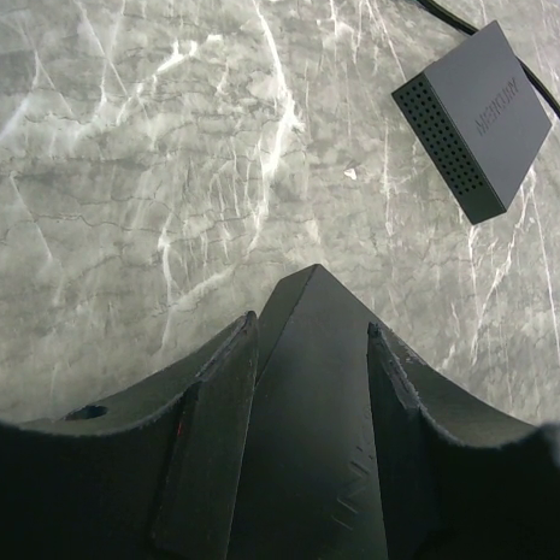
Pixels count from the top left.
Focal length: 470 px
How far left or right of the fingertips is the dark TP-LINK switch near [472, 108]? Right by 9.4 cm
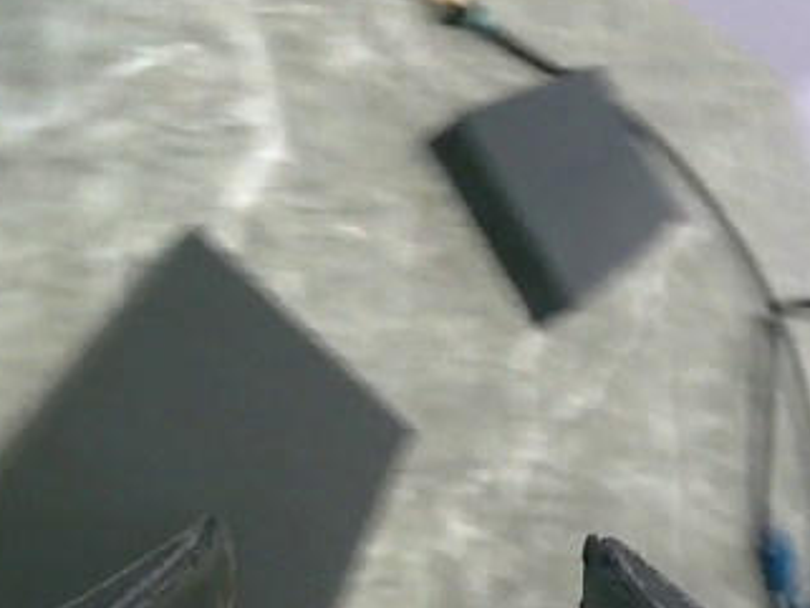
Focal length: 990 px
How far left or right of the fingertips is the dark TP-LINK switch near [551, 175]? Right by 5.2 cm
